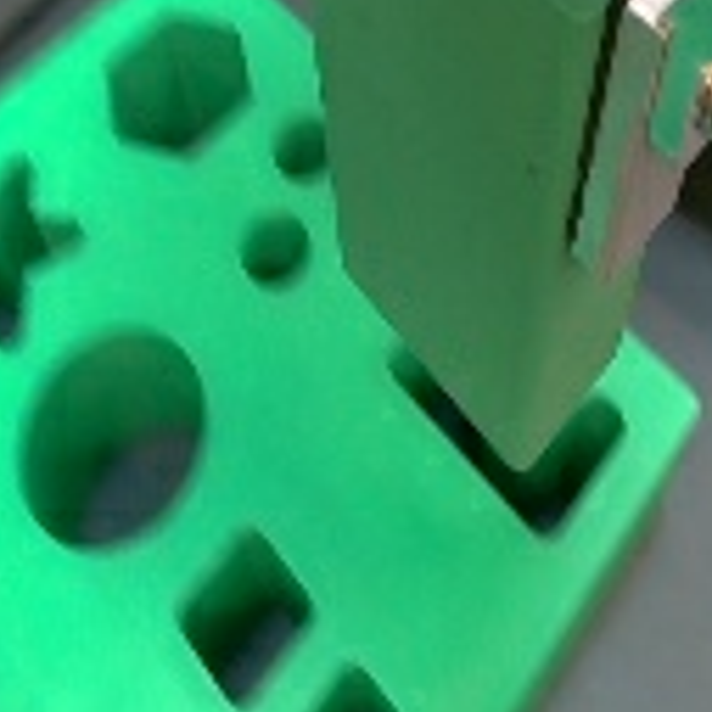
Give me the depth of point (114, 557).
24.1 cm
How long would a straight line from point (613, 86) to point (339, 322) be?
16.1 cm
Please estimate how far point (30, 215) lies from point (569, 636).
20.8 cm
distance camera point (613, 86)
10.8 cm
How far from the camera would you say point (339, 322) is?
26.3 cm
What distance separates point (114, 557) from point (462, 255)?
13.2 cm
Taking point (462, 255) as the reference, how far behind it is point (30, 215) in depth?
16.0 cm
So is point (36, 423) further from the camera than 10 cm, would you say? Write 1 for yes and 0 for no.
1
